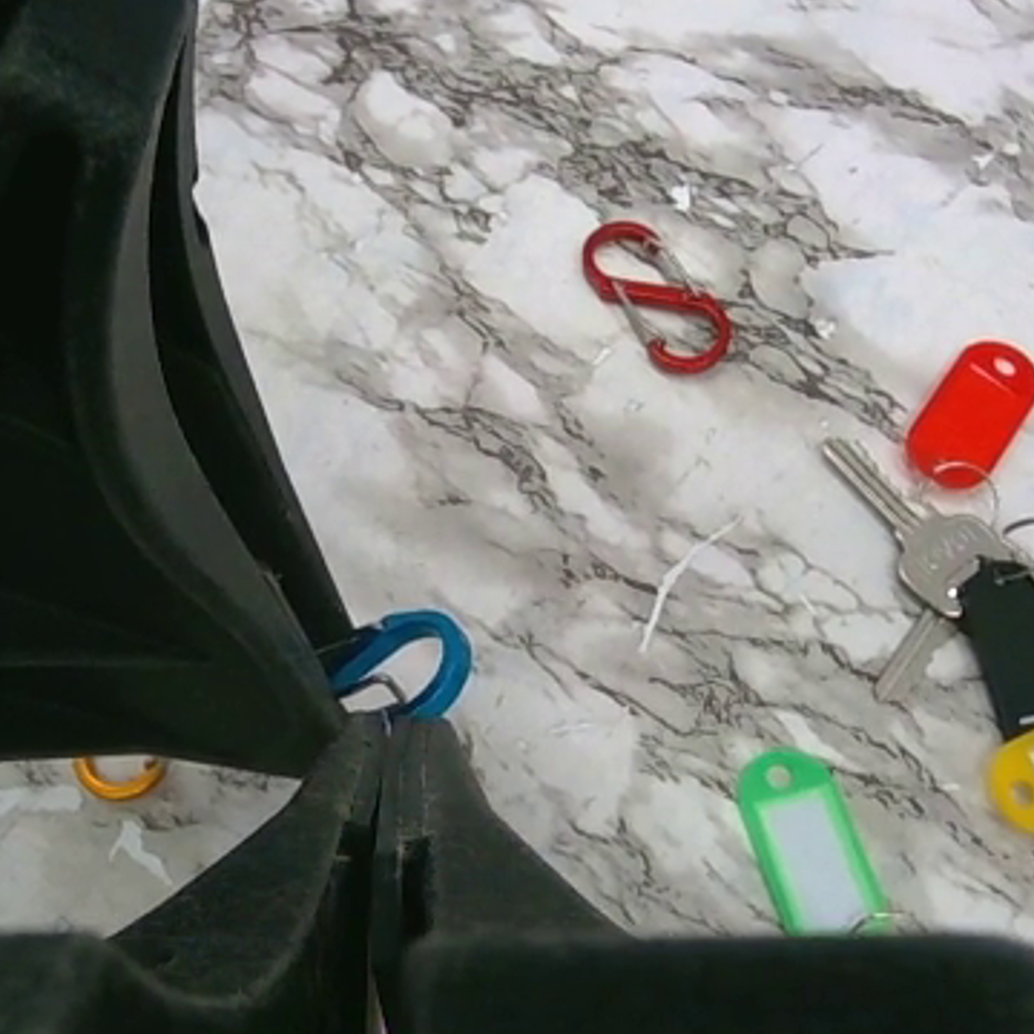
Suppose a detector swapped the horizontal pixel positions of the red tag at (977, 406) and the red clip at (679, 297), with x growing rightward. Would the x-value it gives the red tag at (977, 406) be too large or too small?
too small
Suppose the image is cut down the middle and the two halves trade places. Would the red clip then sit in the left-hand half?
yes
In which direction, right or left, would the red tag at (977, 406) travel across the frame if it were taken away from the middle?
right
